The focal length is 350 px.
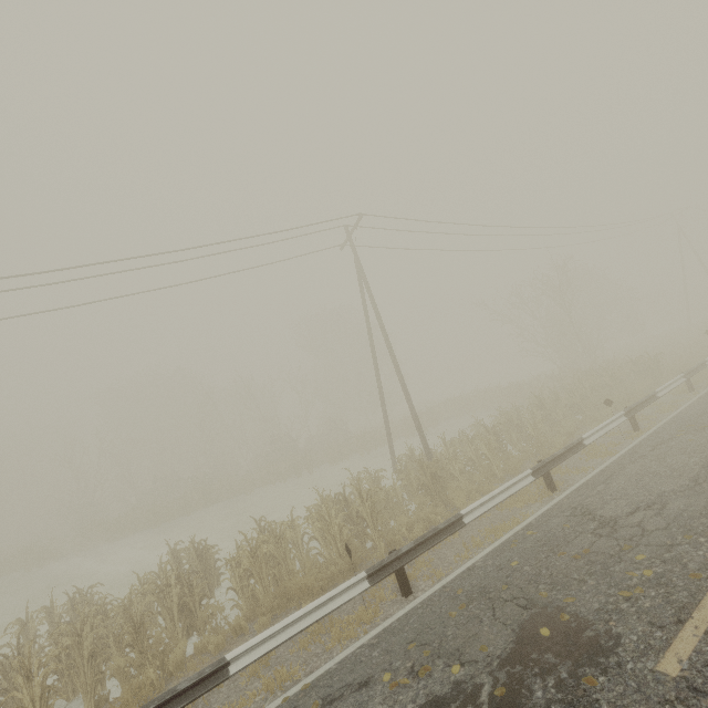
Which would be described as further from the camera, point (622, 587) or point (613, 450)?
point (613, 450)

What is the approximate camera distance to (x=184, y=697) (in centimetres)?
500

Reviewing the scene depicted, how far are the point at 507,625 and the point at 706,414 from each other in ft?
34.2

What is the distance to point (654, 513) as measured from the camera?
6.44 m

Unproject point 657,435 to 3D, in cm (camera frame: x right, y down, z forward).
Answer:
(896, 240, 1045)

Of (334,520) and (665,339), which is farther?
(665,339)

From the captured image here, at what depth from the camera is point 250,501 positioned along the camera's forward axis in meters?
25.8

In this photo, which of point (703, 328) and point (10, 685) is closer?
point (10, 685)

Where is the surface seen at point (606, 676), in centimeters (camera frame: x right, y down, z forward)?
(270, 344, 378)

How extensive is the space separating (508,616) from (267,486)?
27.1 meters

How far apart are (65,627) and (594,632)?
9811 mm

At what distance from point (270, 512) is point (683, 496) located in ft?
61.7

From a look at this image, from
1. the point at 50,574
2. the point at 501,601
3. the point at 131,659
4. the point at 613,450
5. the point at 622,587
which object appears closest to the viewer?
the point at 622,587

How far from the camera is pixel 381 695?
457 cm

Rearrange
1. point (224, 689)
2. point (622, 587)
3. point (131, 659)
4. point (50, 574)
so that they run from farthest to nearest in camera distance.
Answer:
point (50, 574), point (131, 659), point (224, 689), point (622, 587)

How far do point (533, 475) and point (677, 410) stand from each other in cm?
735

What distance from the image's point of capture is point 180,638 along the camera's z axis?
7730 millimetres

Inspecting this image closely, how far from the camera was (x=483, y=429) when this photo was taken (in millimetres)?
15312

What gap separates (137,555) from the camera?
818 inches

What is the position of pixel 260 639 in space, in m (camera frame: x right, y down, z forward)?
(-1.45, 4.45, 5.51)
